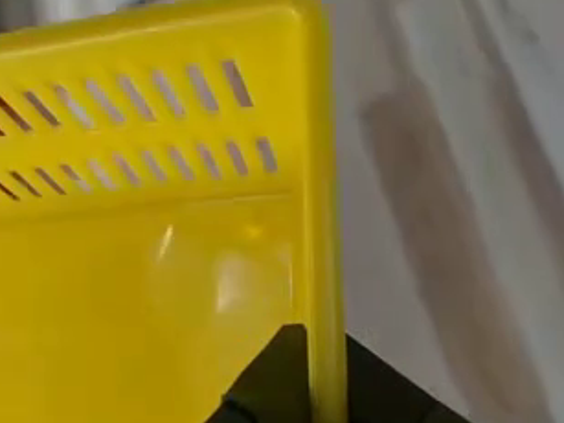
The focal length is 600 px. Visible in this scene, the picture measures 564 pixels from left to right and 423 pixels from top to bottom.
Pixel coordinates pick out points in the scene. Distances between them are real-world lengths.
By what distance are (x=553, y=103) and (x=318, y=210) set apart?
0.264m

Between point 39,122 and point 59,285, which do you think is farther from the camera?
point 59,285

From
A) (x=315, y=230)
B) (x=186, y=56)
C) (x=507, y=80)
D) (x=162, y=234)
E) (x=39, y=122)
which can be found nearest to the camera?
(x=315, y=230)

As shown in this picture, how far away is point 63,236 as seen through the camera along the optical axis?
185 millimetres

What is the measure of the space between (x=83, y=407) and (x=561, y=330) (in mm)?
235

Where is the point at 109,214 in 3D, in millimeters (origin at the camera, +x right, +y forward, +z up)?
(-53, 183, -1)

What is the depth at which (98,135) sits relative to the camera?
15.4cm

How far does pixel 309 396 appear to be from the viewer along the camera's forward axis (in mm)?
78

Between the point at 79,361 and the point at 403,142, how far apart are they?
0.792ft

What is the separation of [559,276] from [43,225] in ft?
0.802

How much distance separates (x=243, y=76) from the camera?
0.134 meters

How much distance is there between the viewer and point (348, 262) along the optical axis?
35.9cm

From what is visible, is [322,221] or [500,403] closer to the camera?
[322,221]

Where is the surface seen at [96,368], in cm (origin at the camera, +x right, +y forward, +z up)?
(-5.3, 16.7, -4.5)

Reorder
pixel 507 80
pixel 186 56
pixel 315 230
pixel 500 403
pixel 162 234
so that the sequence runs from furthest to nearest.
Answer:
pixel 507 80 → pixel 500 403 → pixel 162 234 → pixel 186 56 → pixel 315 230

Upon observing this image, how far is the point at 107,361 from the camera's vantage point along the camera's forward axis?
167 mm

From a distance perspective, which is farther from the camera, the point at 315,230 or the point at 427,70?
the point at 427,70

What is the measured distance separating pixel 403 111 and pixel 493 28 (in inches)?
2.56

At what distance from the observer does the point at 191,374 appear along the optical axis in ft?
0.522

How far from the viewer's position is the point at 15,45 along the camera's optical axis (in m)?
0.130

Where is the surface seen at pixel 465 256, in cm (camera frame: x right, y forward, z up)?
(9.9, 32.4, -2.5)

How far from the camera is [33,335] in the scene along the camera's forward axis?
0.175m

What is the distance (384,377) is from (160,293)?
10.1cm
